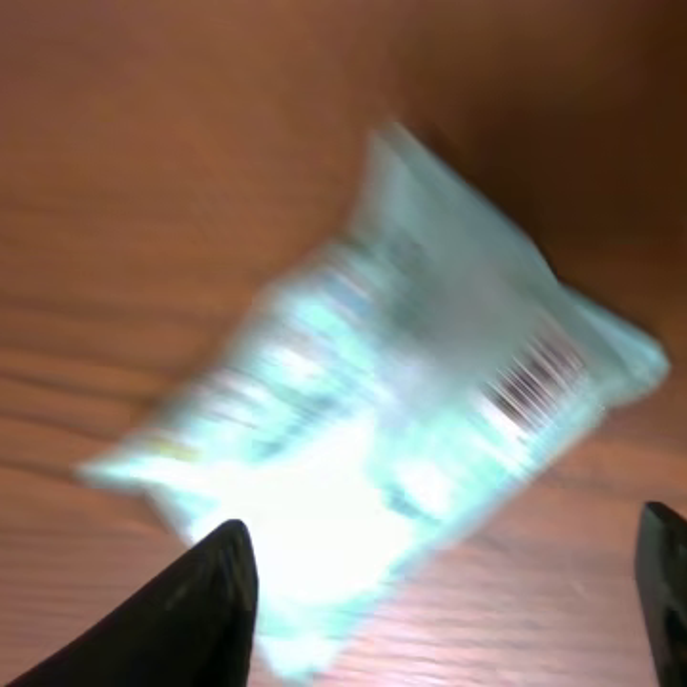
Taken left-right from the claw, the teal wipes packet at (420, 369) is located 0.3 cm left.
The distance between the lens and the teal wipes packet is 16.7 cm.
